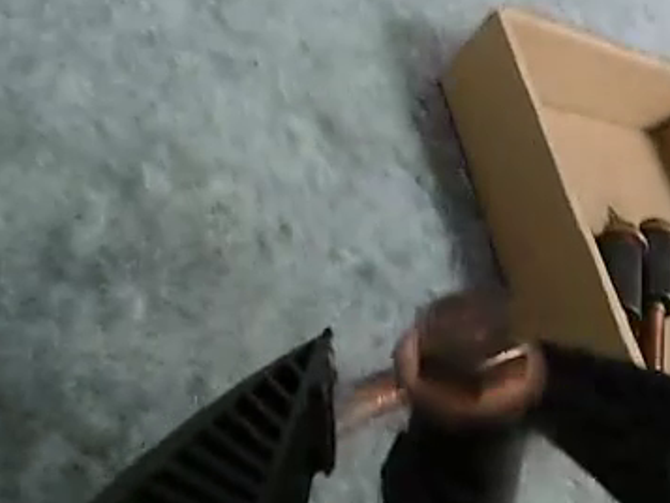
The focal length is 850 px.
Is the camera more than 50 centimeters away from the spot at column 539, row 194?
no
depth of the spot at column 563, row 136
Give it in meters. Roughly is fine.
The camera is 0.36 meters from the spot at column 563, row 136.
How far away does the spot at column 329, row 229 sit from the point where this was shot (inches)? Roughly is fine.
I'd estimate 10 inches.
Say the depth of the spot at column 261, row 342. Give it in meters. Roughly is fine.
Depth: 0.22 meters.
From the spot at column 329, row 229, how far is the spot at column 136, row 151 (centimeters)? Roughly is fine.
Roughly 6 centimeters in a straight line.
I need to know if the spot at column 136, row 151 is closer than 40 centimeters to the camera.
yes
